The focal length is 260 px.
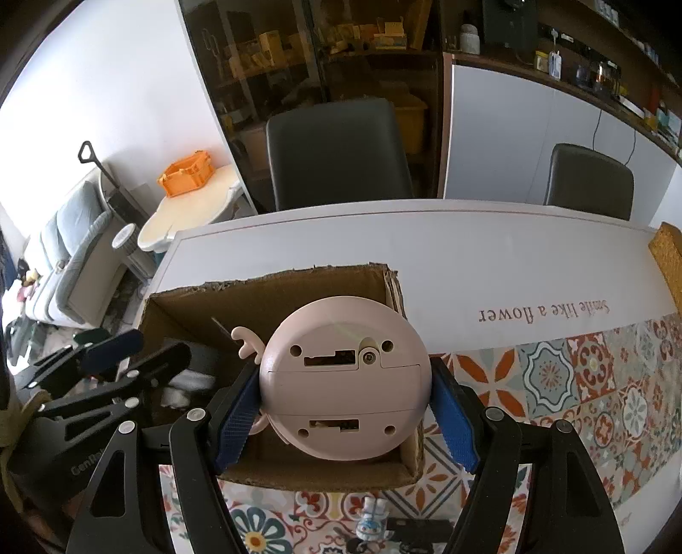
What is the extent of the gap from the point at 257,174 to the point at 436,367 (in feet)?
3.947

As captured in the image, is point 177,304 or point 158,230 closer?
point 177,304

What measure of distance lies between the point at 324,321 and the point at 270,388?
0.034 meters

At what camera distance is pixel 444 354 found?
0.975ft

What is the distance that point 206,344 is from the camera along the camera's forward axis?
29.4 cm

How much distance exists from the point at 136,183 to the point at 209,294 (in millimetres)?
1884

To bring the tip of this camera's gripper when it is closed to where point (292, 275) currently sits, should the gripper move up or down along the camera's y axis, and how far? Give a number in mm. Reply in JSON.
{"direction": "up", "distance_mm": 50}

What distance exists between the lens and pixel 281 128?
620 mm

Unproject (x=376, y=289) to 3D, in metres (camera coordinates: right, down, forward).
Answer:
(0.025, -0.003, 0.209)

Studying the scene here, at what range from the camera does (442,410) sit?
3.47 inches

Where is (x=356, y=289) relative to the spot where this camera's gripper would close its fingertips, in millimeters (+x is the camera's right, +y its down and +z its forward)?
(8, -39, 80)

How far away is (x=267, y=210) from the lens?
1.214 metres

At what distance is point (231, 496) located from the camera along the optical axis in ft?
0.734

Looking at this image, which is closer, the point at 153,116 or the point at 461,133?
the point at 461,133

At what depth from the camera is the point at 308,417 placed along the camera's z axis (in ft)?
0.310

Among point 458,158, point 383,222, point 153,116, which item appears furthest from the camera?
point 153,116

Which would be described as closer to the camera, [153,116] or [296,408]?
[296,408]

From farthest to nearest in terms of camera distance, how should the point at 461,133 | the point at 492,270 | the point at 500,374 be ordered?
the point at 461,133, the point at 492,270, the point at 500,374

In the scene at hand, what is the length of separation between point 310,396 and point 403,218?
400 millimetres

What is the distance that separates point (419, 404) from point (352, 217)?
1.333 feet

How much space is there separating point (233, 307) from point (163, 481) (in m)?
0.294

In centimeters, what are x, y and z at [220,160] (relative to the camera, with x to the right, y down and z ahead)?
(-71.3, -75.7, 124.3)

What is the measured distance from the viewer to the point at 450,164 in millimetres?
812

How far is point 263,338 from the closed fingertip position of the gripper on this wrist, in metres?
0.179

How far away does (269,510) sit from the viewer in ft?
0.701

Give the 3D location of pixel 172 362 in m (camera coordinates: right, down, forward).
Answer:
(-0.102, 0.041, 0.128)

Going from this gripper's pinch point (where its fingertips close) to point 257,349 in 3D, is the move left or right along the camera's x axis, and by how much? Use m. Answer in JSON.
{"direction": "left", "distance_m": 0.038}
